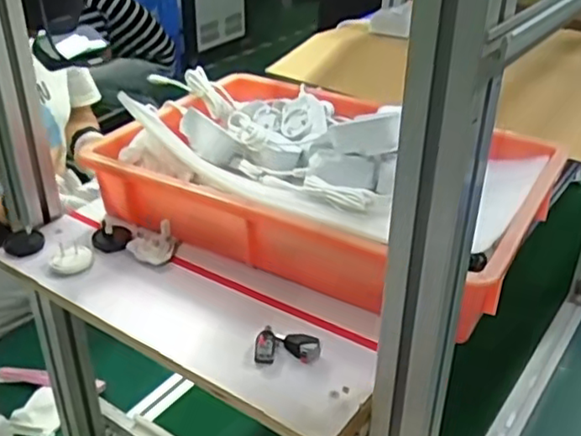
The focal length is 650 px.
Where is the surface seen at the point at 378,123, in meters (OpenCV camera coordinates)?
(0.085, -0.092, 0.637)

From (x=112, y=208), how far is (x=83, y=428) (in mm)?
327

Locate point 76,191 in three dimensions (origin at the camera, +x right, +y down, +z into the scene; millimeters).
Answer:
(-332, -40, 1017)

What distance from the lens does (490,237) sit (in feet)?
2.44

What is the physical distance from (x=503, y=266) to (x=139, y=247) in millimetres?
336

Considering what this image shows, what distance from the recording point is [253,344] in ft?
1.72

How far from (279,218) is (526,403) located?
622 mm

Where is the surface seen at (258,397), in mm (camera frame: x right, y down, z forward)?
(-24, 131, 478)

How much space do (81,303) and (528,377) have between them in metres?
0.72

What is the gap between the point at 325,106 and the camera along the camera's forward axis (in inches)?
30.68

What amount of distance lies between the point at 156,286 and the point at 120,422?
418 mm

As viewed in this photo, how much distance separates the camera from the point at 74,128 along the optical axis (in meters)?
1.22

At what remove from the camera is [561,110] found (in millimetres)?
917

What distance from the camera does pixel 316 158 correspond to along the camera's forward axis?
0.68 m

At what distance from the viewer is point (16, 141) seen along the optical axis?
0.64 m

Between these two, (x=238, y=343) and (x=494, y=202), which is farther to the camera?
(x=494, y=202)

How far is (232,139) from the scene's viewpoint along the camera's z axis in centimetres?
71.2

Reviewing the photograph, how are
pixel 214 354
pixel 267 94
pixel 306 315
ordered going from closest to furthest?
1. pixel 214 354
2. pixel 306 315
3. pixel 267 94

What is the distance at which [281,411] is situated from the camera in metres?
0.47

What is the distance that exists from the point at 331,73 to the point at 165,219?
1.533ft

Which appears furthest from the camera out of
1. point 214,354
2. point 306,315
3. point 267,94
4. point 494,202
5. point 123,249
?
point 267,94

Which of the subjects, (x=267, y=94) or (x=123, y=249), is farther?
(x=267, y=94)

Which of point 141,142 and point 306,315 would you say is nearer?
point 306,315
